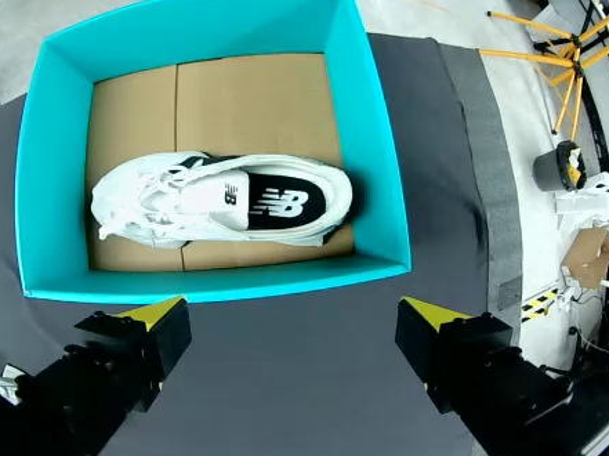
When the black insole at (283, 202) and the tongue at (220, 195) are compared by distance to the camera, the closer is the tongue.
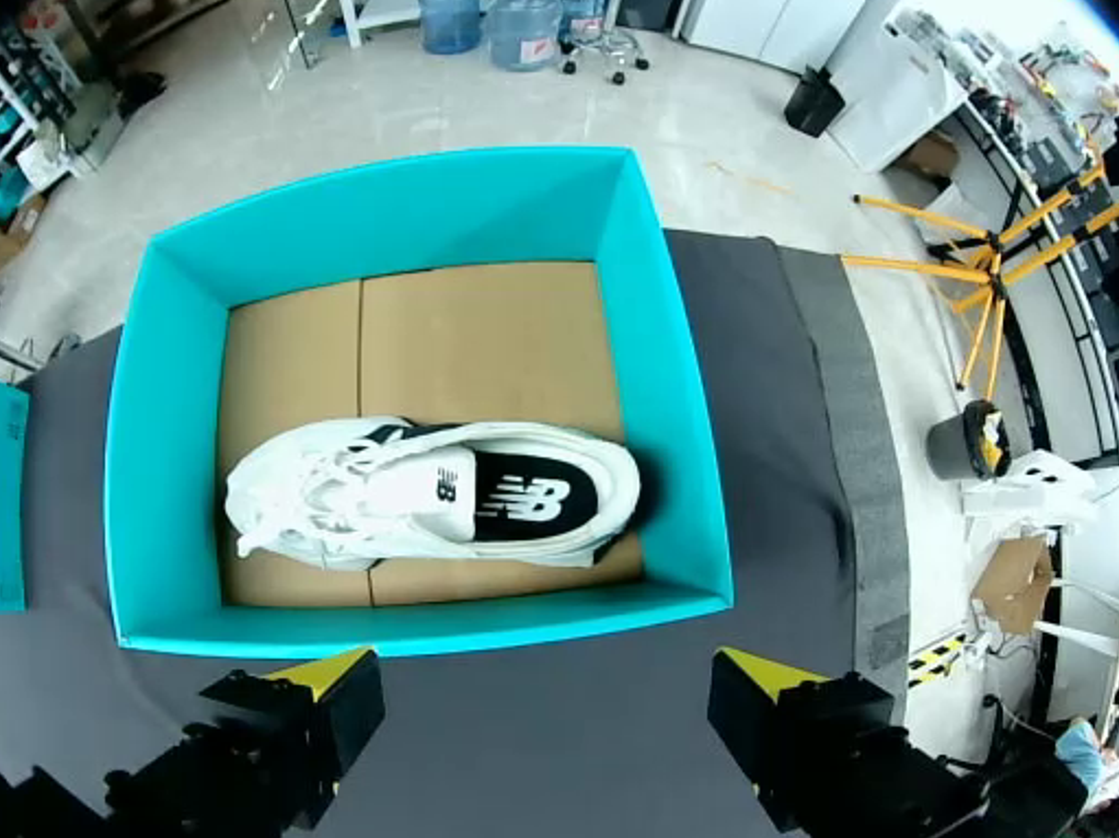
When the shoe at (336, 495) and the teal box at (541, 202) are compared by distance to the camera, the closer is the shoe.
